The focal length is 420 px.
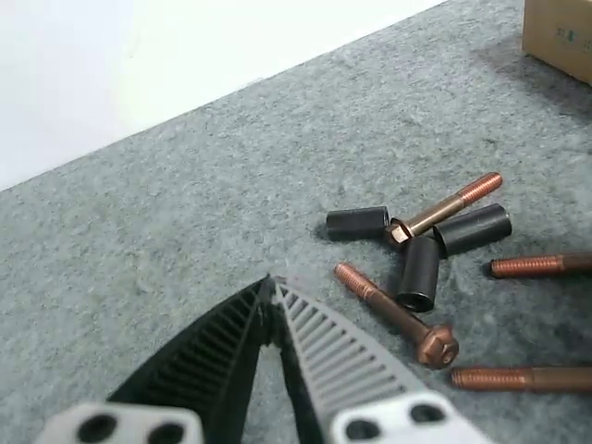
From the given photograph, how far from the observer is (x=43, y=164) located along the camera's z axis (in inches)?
16.95

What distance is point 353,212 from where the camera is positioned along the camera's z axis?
0.24 metres

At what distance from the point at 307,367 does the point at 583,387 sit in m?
0.12

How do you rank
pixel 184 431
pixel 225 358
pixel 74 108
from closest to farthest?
pixel 184 431 → pixel 225 358 → pixel 74 108

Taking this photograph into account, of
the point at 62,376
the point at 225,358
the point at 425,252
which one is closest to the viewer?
the point at 225,358

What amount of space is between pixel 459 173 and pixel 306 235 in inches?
3.95

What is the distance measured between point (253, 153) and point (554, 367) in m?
0.25

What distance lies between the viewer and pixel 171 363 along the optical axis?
0.302ft

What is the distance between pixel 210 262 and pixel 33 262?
16.4cm

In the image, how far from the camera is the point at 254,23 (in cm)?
39.2

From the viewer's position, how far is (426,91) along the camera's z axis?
1.061 ft

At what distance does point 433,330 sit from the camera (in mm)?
176

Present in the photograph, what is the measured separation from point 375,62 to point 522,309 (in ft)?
0.87

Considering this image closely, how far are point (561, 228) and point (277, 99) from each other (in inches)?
10.30

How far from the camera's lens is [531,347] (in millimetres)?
175

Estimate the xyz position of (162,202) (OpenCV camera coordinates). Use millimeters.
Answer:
(-107, -16, 332)

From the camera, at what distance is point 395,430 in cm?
7.1

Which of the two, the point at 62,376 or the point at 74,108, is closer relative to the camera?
the point at 62,376

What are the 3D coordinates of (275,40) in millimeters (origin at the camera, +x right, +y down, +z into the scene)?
(-21, -176, 405)

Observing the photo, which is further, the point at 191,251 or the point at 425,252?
the point at 191,251

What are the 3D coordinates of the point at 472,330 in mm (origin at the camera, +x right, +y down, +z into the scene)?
(79, 49, 187)

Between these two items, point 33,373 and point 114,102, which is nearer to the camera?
point 33,373

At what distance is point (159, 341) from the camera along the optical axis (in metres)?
0.24
